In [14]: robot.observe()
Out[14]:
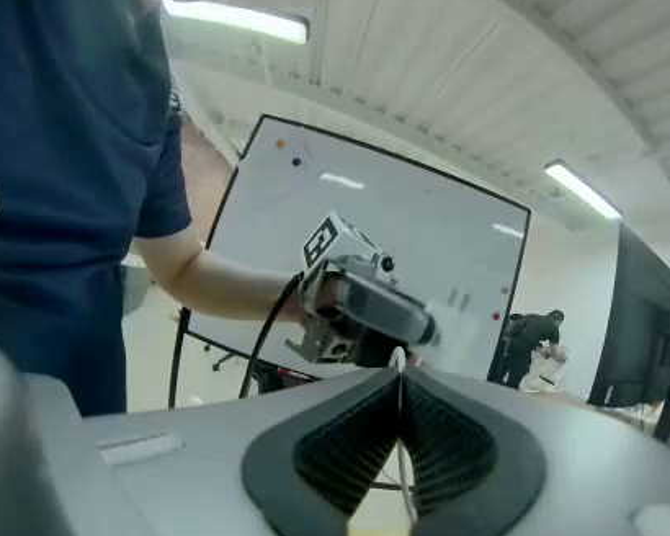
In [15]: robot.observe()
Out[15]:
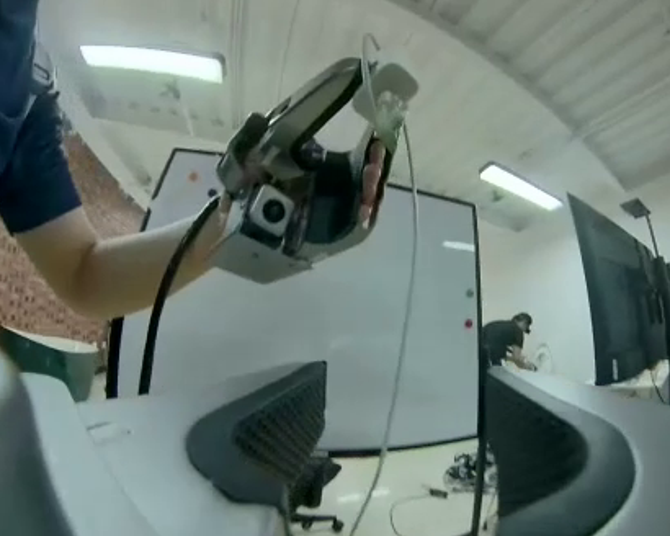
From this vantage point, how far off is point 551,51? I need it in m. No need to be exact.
approximately 0.8 m
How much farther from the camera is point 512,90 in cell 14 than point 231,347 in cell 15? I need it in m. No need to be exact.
0.6 m
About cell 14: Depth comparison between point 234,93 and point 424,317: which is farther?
point 234,93
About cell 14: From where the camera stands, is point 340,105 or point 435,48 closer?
point 435,48
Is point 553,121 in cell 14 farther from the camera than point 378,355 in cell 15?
yes
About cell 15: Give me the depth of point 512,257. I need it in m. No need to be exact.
approximately 3.1 m
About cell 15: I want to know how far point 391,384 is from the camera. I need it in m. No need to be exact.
approximately 0.7 m
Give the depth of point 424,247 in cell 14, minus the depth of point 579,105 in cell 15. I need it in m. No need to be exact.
-0.2 m
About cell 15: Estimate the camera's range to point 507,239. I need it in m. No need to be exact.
approximately 3.3 m
